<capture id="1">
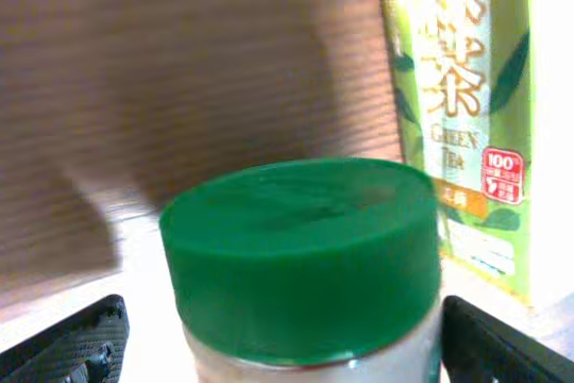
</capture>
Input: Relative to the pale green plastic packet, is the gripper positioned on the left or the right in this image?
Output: left
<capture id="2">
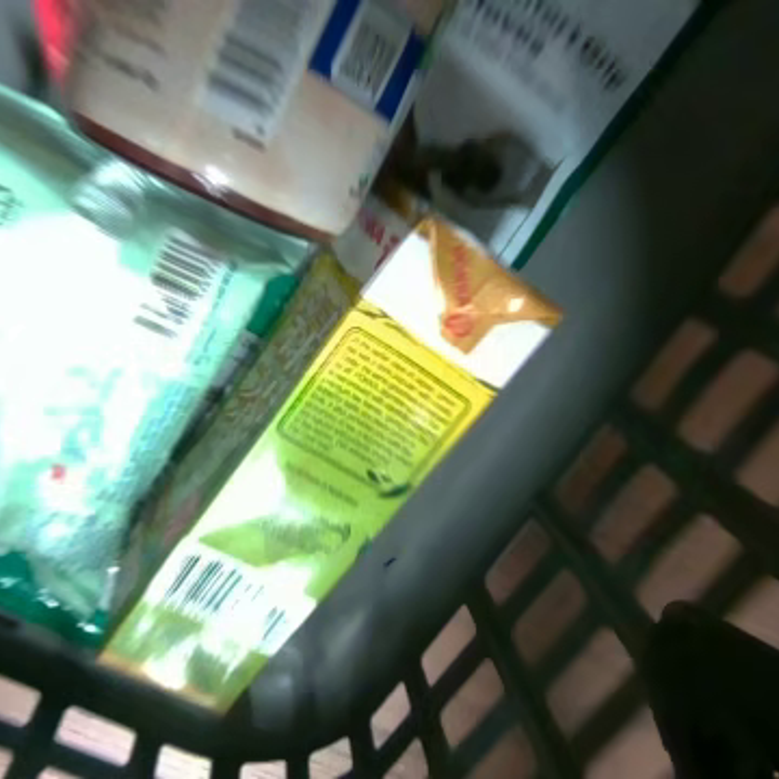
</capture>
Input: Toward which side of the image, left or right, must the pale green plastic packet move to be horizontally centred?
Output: right
